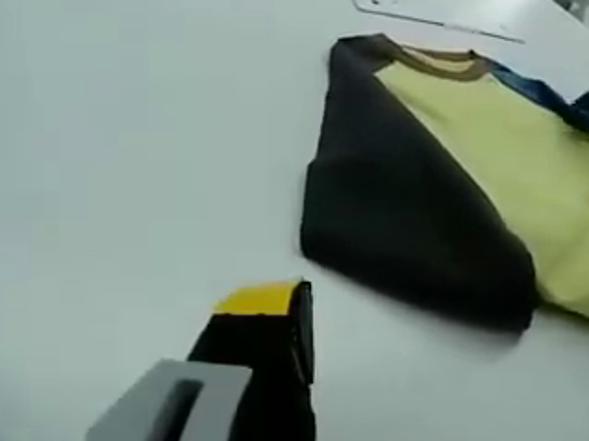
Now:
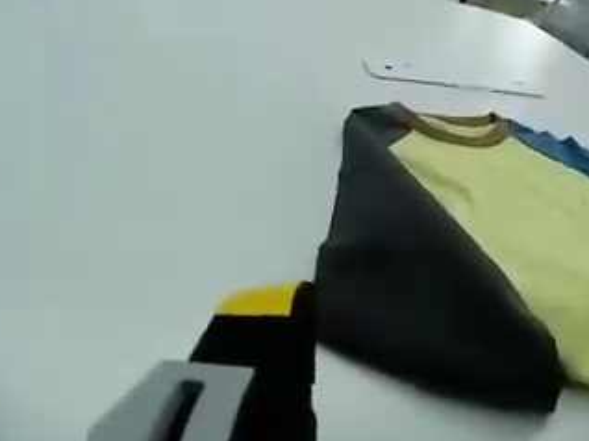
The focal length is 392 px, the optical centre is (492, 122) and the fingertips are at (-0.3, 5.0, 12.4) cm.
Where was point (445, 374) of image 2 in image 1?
[426, 286]
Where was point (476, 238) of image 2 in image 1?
[459, 160]
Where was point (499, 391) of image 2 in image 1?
[477, 305]
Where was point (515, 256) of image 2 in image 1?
[494, 182]
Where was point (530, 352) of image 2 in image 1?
[510, 270]
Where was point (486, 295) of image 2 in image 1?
[467, 214]
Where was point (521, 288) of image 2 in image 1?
[501, 209]
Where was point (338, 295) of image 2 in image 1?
[323, 211]
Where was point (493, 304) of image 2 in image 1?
[474, 222]
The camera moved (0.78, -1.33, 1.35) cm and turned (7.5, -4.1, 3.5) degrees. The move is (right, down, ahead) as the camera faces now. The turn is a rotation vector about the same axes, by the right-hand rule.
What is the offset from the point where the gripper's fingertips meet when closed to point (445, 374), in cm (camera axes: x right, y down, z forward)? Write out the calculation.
Match in image 1: (426, 286)
Lens distortion: too large to triangulate
Depth ≈ 15.6 cm
Right of the camera ≈ -2.2 cm
Down from the camera ≈ 11.9 cm
Offset = (right, down, depth) - fingertips = (-2.2, 11.9, 15.6) - (-0.3, 5.0, 12.4) = (-1.9, 6.9, 3.2) cm
Between the fingers? no
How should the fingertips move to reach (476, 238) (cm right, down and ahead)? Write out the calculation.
Match in image 1: (459, 160)
Lens distortion: too large to triangulate
Depth ≈ 26.4 cm
Right of the camera ≈ -1.1 cm
Down from the camera ≈ 8.0 cm
Offset = (right, down, depth) - fingertips = (-1.1, 8.0, 26.4) - (-0.3, 5.0, 12.4) = (-0.8, 3.0, 14.0) cm
Between the fingers? no
